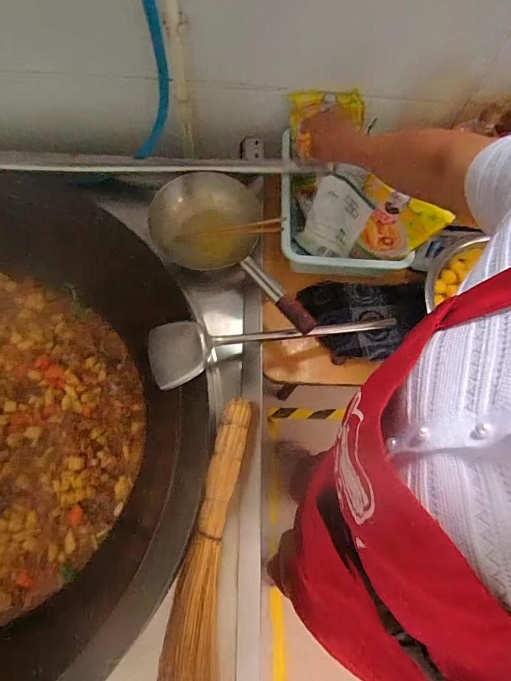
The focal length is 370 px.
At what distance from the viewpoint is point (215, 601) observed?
1.961 feet

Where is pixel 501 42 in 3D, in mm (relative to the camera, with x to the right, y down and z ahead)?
(485, -588, 735)

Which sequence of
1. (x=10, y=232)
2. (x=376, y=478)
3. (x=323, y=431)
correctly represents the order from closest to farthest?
(x=376, y=478) < (x=10, y=232) < (x=323, y=431)

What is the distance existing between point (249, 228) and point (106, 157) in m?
0.360

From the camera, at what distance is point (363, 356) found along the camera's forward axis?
2.595 feet

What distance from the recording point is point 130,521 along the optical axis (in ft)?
2.449

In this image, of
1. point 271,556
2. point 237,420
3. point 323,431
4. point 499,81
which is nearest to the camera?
point 237,420

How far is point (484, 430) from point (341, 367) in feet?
1.909

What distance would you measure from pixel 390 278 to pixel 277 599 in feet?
3.601

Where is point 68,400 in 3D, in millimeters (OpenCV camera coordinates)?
(-425, 137, 847)

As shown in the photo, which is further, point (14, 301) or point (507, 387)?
point (14, 301)

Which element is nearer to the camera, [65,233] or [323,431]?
[65,233]

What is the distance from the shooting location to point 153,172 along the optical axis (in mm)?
829

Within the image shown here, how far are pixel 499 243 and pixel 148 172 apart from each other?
759 millimetres

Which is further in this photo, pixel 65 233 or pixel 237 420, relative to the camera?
pixel 65 233

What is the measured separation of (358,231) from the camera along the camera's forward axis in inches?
30.66

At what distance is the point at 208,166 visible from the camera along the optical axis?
0.816 metres

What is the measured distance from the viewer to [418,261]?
0.875 meters

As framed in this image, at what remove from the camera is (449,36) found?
0.736 m

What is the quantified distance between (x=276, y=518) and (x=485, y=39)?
1.390 meters

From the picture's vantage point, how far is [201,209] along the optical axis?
0.816 metres

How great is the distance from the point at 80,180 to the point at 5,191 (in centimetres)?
16.7

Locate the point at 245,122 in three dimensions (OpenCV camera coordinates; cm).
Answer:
(-2.5, -53.0, 90.7)
